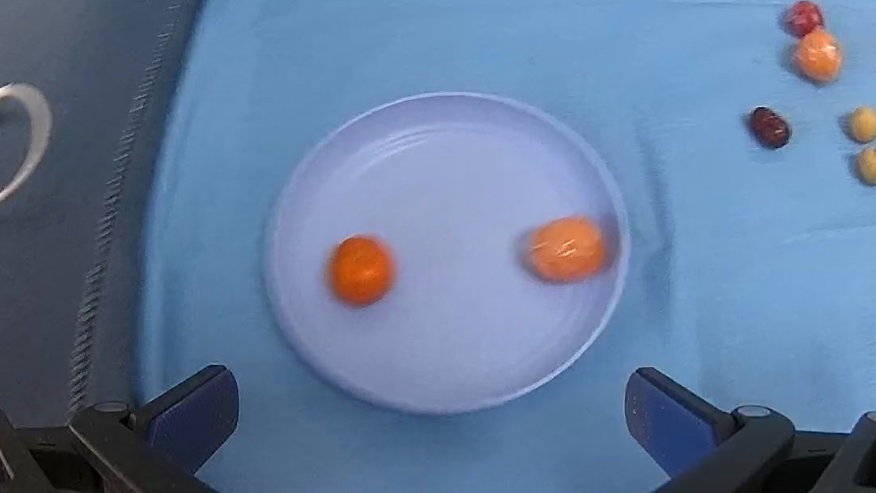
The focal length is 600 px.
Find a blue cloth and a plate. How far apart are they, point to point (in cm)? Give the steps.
Blue cloth: at (770, 269), depth: about 31.3 cm
Plate: at (450, 179), depth: about 35.8 cm
Offset across the image: about 19.7 cm
Depth offset = 35.8 - 31.3 = 4.5 cm
Distance = sqrt(offset across the image^2 + depth offset^2) = sqrt(19.7^2 + 4.5^2) = 20.2 cm
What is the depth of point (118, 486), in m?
0.072
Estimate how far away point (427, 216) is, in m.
0.349
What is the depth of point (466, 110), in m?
0.368
